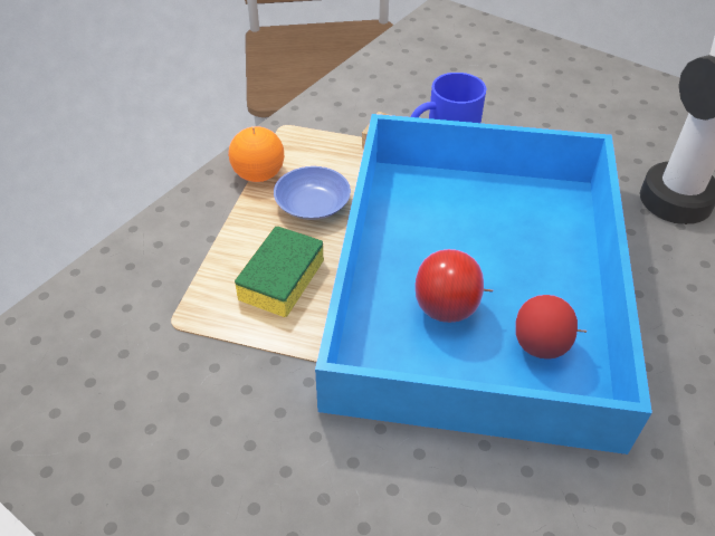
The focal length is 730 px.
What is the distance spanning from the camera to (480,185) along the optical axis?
95.2 cm

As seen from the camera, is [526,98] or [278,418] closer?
[278,418]

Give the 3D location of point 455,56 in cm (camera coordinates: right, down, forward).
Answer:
(15.7, -34.0, 117.2)

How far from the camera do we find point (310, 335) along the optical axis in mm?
789

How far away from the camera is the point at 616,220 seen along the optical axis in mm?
806

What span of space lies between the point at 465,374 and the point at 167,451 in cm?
30.8

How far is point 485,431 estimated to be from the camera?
70.6 cm

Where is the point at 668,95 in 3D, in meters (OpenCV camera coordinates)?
(0.466, -0.259, 1.101)

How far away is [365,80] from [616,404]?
665 millimetres

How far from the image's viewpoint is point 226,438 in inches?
27.86

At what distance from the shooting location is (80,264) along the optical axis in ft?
2.826

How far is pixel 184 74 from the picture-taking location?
9.131 ft

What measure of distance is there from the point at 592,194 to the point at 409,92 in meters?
0.328

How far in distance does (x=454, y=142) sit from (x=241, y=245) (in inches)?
11.94

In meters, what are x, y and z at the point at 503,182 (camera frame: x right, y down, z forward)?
(0.191, -0.112, 0.957)

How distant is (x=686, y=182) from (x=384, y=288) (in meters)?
0.391

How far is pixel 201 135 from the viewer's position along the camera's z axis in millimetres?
2526

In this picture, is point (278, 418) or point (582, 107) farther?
point (582, 107)

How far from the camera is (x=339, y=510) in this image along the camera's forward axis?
0.660 meters

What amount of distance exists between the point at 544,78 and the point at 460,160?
0.274m
